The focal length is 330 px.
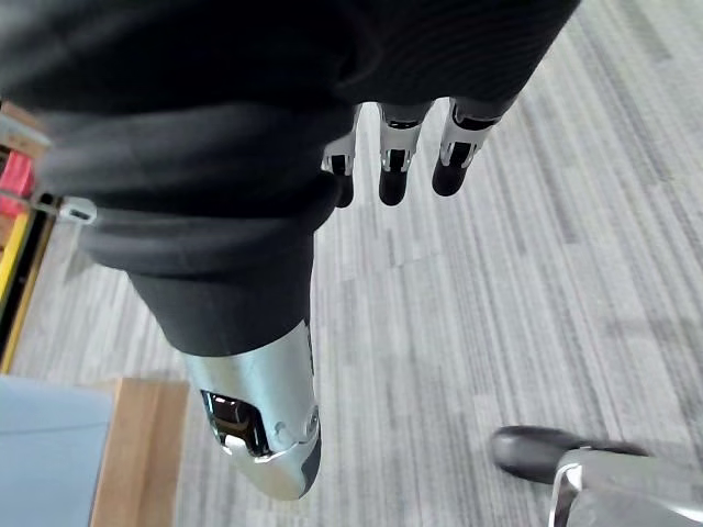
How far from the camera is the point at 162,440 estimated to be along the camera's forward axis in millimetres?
933

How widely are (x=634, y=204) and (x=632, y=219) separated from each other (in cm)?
2.6

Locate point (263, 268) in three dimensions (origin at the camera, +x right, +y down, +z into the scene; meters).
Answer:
(-0.014, -0.001, 0.056)

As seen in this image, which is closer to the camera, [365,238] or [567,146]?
[567,146]

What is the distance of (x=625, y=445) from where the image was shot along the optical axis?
44.1 centimetres

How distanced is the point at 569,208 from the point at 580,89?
10.28 inches

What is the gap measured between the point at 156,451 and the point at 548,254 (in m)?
1.078

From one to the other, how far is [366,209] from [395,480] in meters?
0.583

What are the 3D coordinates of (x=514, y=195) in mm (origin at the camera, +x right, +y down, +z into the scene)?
(326, -153, 639)

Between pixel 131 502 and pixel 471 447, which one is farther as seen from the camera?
pixel 131 502

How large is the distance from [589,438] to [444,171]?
51.6 cm

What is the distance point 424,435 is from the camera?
0.578 meters

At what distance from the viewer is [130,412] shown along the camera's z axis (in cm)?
88.3

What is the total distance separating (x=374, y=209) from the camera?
815 mm

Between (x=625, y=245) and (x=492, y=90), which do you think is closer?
(x=492, y=90)

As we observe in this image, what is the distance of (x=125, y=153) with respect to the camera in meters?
0.043

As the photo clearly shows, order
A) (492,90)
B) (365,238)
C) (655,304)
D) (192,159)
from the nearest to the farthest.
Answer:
(192,159)
(492,90)
(655,304)
(365,238)

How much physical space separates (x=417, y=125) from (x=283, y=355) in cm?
11.4

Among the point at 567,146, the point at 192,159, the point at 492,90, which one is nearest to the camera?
the point at 192,159

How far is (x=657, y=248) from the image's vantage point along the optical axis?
1.640 feet

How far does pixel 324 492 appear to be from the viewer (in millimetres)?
641

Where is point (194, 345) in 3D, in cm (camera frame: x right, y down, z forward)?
(-2.7, 1.3, 6.0)

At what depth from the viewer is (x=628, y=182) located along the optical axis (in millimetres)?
548
